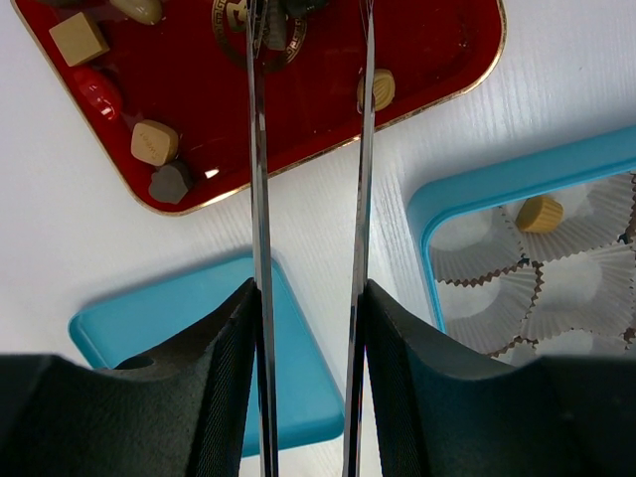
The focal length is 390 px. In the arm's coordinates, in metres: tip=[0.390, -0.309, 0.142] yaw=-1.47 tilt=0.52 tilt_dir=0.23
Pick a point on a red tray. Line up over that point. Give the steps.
Red tray: pixel (177, 70)
Spot straight below the gripper: (324, 203)
Offset right in the image ≈ -0.091 m
Offset up in the image ≈ 0.083 m
Image right, in the arm's axes = (cos(yaw), sin(yaw)) = (cos(-1.47), sin(-1.47)) = (0.101, -0.995)
Image up, in the arm's axes = (-sin(yaw), cos(yaw)) = (0.995, 0.101)
Move = offset right × image right + offset up × image up = -0.091 × (0.101, -0.995) + 0.083 × (0.995, 0.101) = (0.073, 0.099) m
Goal = tip + move = (0.390, -0.309) + (0.073, 0.099) = (0.463, -0.210) m
Distance to move = √(0.073² + 0.099²) = 0.123 m
Already lined up (within 0.02 m)? 0.123 ≥ 0.02, so no
